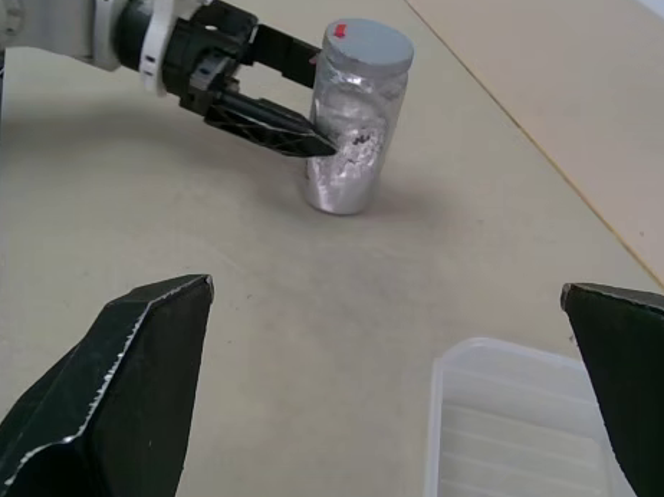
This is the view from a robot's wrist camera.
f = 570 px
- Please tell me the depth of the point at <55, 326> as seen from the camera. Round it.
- Approximately 28 centimetres.
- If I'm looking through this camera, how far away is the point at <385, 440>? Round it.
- Approximately 27 centimetres.
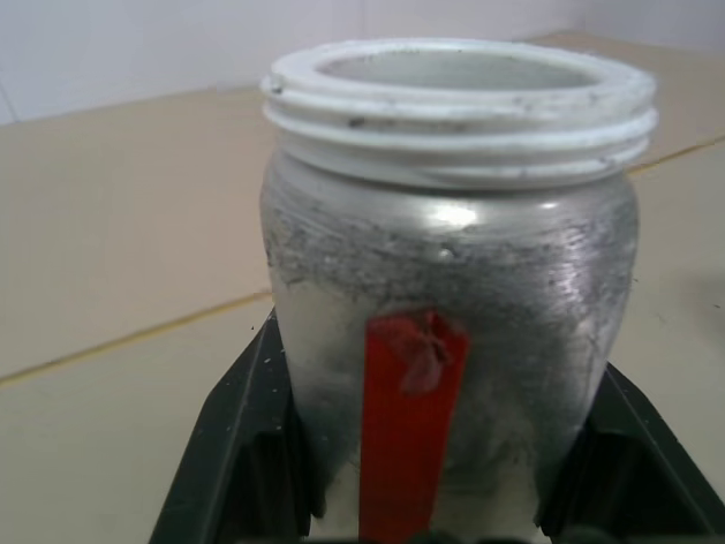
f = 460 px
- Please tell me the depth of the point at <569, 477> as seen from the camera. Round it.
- Approximately 6 centimetres.
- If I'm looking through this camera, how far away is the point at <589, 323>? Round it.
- Approximately 6 centimetres.
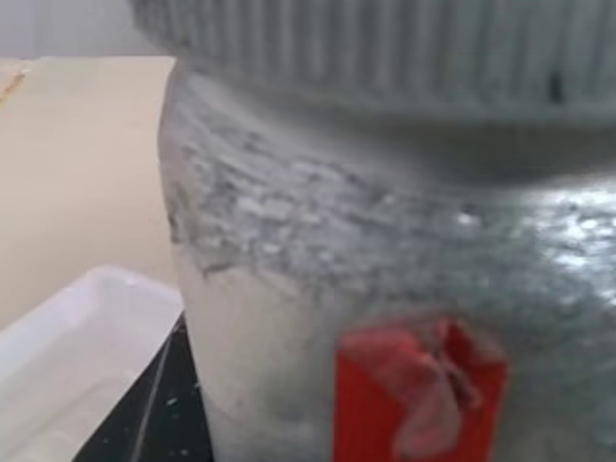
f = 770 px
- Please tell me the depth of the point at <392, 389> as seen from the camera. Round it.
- Approximately 5 centimetres.
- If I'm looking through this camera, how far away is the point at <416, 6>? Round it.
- Approximately 5 centimetres.
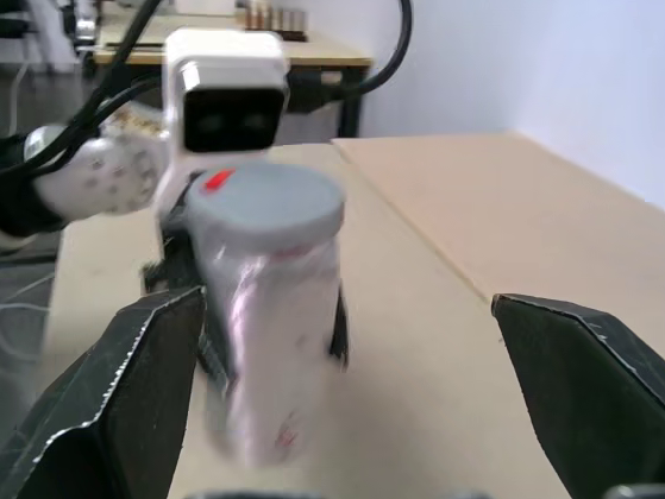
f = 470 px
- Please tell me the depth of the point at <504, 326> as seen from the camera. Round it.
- Approximately 10 centimetres.
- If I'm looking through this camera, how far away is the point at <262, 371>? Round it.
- Approximately 15 centimetres.
